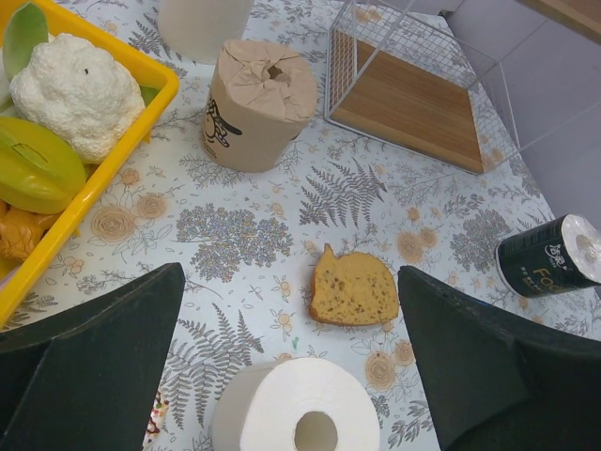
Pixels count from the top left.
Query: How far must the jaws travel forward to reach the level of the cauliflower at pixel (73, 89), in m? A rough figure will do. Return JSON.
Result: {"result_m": 0.20}
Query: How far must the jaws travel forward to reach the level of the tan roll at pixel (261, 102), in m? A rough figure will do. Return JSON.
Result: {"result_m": 0.23}
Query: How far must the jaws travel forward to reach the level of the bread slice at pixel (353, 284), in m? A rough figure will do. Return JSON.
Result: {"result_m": 0.14}
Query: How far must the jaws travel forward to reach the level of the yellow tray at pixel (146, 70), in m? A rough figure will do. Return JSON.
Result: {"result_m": 0.28}
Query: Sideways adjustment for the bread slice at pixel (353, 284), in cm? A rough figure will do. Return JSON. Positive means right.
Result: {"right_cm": 7}
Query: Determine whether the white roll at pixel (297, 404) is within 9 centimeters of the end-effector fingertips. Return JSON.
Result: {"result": false}
